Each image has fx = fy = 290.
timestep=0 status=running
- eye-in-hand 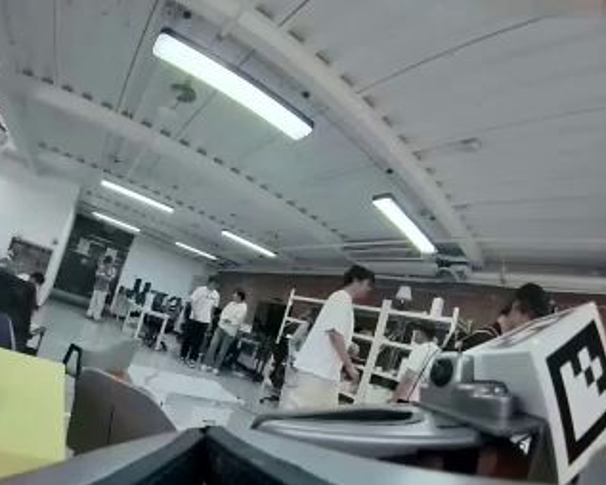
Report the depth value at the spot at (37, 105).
about 8.2 ft

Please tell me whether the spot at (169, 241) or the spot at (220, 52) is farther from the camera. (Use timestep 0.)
the spot at (169, 241)

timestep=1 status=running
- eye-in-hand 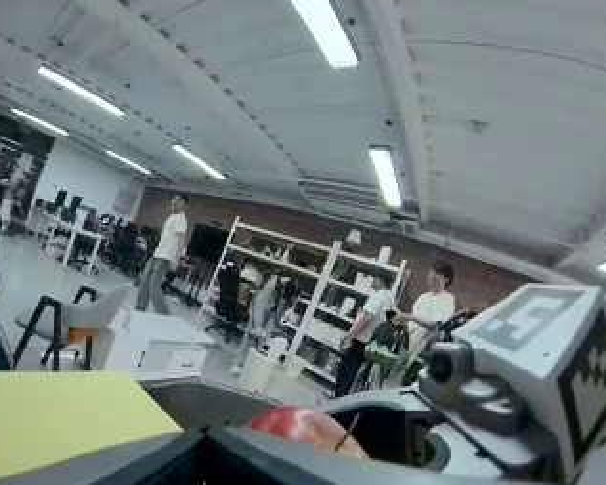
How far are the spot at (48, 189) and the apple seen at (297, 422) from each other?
about 17.7 ft

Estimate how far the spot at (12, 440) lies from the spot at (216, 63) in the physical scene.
about 10.7 ft

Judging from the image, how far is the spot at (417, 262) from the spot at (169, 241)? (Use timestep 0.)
about 13.7 ft

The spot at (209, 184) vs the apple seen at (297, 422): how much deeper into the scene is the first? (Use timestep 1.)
about 16.0 ft

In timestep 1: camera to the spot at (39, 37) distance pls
about 7.1 ft

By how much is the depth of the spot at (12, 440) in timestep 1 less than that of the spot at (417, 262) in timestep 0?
13.1 ft

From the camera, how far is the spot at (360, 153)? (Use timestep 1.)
about 11.9 ft

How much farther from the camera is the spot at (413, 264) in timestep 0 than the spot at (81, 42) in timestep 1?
6.3 ft

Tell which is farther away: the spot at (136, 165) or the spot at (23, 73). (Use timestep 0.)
the spot at (136, 165)

